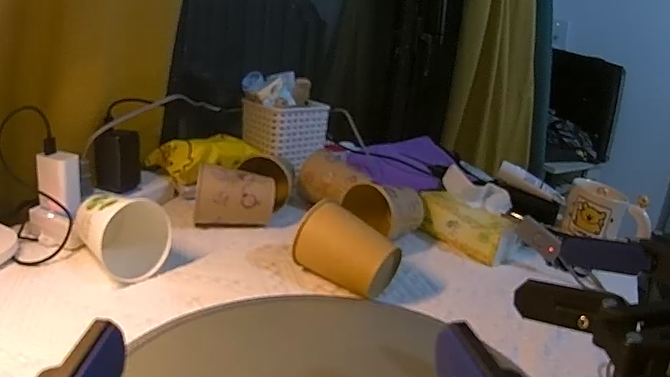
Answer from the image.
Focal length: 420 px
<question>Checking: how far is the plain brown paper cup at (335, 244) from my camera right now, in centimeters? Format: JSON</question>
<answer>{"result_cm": 35.2}</answer>
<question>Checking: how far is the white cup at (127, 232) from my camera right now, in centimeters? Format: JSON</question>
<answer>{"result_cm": 34.6}</answer>
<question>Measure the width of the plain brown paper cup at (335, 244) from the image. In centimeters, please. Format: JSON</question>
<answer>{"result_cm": 5.7}</answer>
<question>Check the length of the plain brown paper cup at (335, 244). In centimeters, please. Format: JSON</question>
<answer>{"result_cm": 9.2}</answer>
